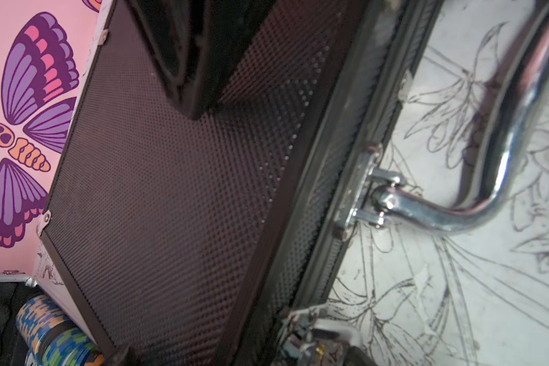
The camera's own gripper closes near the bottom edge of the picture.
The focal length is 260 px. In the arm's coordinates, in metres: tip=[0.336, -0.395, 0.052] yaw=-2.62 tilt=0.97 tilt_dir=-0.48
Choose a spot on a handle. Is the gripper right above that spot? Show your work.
Handle: pixel (514, 114)
Spot straight below the gripper: (240, 360)
Error right in the image ≈ 0.093 m
Error up in the image ≈ 0.076 m
Image right, in the arm's axes = (cos(yaw), sin(yaw)) = (cos(-2.62), sin(-2.62)) = (-0.867, -0.498)
Image up, in the arm's axes = (-sin(yaw), cos(yaw)) = (0.498, -0.867)
Move = error right * image right + error up * image up = 0.093 * (-0.867, -0.498) + 0.076 * (0.498, -0.867) = (-0.043, -0.112) m
New position = tip + move = (0.336, -0.395) + (-0.043, -0.112) = (0.293, -0.507) m
Length of the move = sqrt((-0.043)^2 + (-0.112)^2) = 0.120 m
Lined up (within 0.02 m)? 0.120 >= 0.02, so no
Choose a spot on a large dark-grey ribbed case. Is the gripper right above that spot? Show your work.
Large dark-grey ribbed case: pixel (189, 238)
Spot straight below the gripper: (240, 360)
Error right in the image ≈ -0.006 m
Error up in the image ≈ 0.040 m
Image right, in the arm's axes = (cos(yaw), sin(yaw)) = (cos(-2.62), sin(-2.62)) = (-0.867, -0.498)
Image up, in the arm's axes = (-sin(yaw), cos(yaw)) = (0.498, -0.867)
Move = error right * image right + error up * image up = -0.006 * (-0.867, -0.498) + 0.040 * (0.498, -0.867) = (0.025, -0.032) m
New position = tip + move = (0.336, -0.395) + (0.025, -0.032) = (0.361, -0.427) m
Length of the move = sqrt(0.025^2 + (-0.032)^2) = 0.041 m
Lined up (within 0.02 m)? 0.041 >= 0.02, so no
